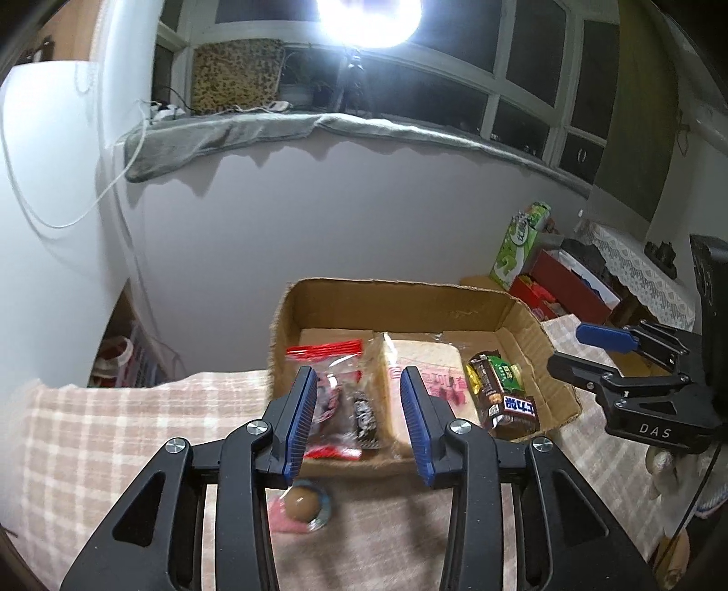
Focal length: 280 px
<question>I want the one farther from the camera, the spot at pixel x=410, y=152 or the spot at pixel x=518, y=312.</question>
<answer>The spot at pixel x=410, y=152</answer>
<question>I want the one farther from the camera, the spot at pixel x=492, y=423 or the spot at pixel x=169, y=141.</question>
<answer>The spot at pixel x=169, y=141</answer>
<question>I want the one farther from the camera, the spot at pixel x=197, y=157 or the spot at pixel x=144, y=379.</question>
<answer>The spot at pixel x=144, y=379</answer>
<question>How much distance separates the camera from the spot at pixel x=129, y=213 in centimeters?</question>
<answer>Around 42.8cm</answer>
